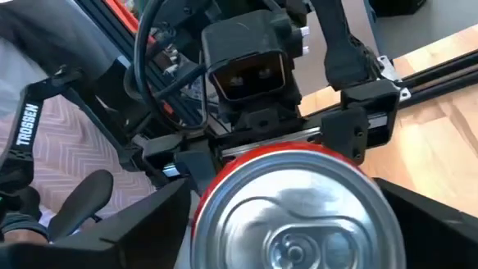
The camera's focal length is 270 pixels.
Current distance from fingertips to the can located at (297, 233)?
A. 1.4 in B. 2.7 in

A. 1.4 in

